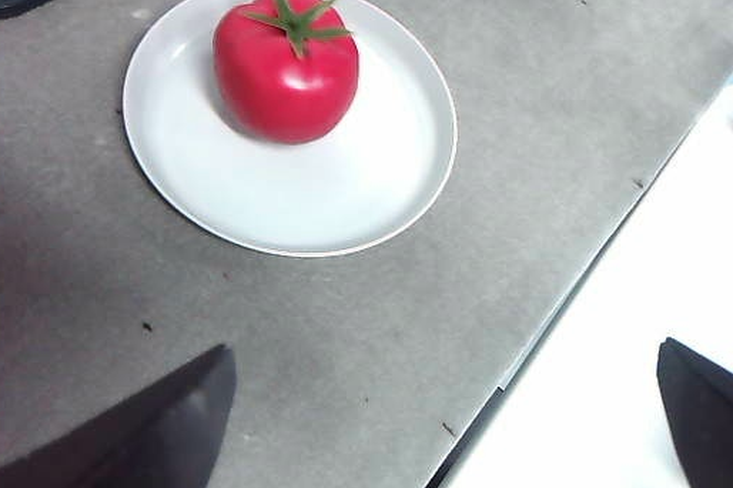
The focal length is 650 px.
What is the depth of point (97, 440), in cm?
8.6
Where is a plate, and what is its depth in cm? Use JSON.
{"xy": [340, 196], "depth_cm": 37.6}
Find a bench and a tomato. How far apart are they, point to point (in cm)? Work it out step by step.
Bench: pixel (552, 74), depth ≈ 47.7 cm
Tomato: pixel (288, 67), depth ≈ 32.8 cm
Difference in the image plane ≈ 16.0 cm
Depth difference = 47.7 - 32.8 = 14.9 cm
Distance = sqrt(difference in the image plane^2 + depth difference^2) = sqrt(16.0^2 + 14.9^2) = 21.9 cm
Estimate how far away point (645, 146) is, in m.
0.473
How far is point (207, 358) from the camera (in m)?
0.112
